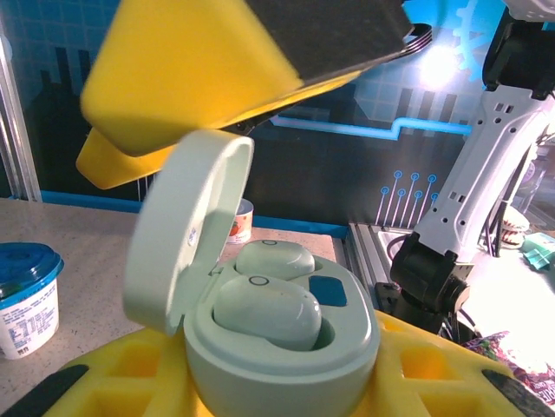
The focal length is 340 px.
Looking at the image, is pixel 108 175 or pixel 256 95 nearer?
pixel 256 95

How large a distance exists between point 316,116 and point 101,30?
427 millimetres

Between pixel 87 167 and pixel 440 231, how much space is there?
0.371m

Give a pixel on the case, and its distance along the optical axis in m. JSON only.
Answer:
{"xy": [279, 358], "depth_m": 0.053}

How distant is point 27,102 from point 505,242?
3.403 feet

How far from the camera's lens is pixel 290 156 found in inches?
27.54

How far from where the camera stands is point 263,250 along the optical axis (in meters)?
0.091

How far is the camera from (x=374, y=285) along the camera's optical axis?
57.0 cm

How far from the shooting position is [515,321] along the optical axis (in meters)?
0.528

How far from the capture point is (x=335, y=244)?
0.702m

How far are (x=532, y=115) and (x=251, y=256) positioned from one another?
0.381 meters

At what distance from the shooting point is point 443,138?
26.39 inches

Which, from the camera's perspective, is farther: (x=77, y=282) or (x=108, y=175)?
(x=77, y=282)

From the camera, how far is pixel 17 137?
68.4cm

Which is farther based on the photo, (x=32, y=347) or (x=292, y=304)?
(x=32, y=347)

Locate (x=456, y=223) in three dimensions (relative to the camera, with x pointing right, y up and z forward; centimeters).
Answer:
(20.3, -1.8, 38.0)

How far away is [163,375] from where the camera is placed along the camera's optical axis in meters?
0.058

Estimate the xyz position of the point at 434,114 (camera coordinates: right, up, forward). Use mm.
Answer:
(305, 181, 650)
